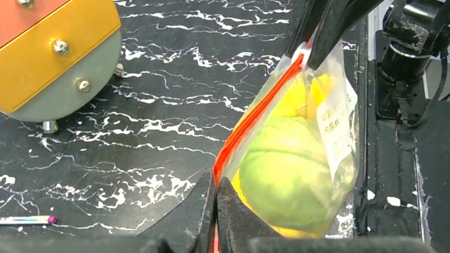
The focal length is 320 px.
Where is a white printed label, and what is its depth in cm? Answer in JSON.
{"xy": [337, 107], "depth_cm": 22.1}
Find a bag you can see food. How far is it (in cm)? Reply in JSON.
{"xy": [287, 159], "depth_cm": 20.9}
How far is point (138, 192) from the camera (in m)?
0.455
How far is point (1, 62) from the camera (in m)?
0.397
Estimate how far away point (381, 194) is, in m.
0.413
